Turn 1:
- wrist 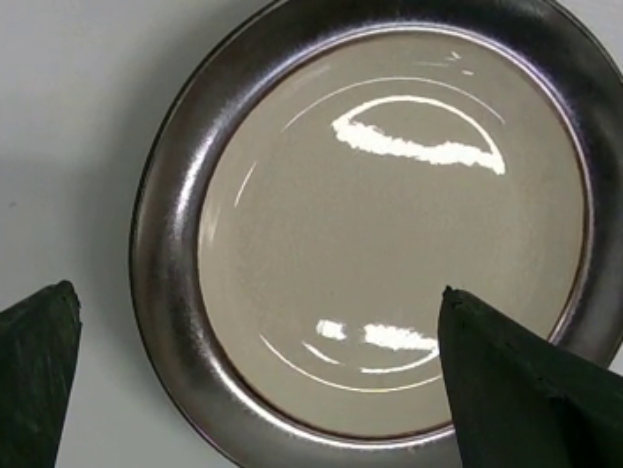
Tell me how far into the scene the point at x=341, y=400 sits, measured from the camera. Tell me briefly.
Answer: Depth: 30.3 centimeters.
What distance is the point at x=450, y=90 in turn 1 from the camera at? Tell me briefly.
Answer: I'd estimate 28.5 centimeters.
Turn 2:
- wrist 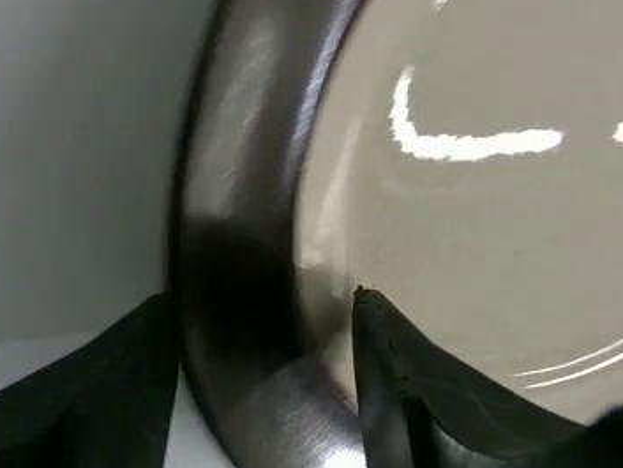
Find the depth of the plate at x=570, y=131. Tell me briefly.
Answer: 14.8 centimeters, roughly.
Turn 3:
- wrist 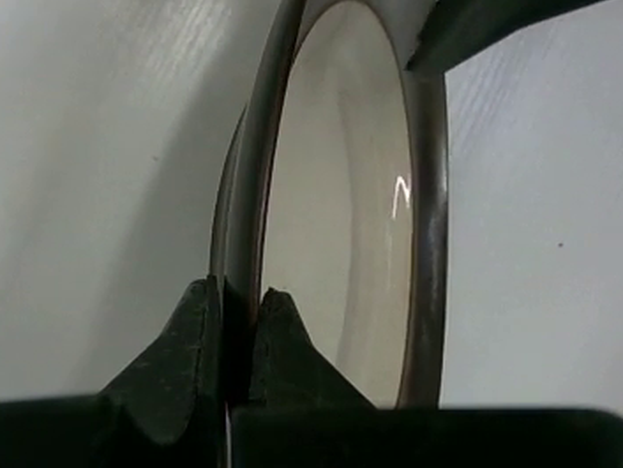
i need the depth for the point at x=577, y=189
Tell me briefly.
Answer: Close to 34.6 centimeters.
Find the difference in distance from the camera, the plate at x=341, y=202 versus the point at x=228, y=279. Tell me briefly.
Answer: That's about 16.7 centimeters.
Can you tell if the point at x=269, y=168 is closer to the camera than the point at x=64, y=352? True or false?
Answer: True.
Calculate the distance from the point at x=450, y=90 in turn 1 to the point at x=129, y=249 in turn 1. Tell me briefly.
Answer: It's about 14.4 centimeters.
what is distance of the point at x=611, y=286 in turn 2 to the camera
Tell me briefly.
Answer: Its depth is about 18.1 centimeters.
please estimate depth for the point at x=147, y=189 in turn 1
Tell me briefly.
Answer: I'd say 24.7 centimeters.
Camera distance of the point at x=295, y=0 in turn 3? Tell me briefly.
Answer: 15.6 centimeters or so.
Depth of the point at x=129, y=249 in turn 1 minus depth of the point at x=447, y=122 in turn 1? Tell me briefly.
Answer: -4.0 centimeters, approximately.
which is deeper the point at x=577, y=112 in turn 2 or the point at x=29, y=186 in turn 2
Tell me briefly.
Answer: The point at x=577, y=112 in turn 2 is more distant.
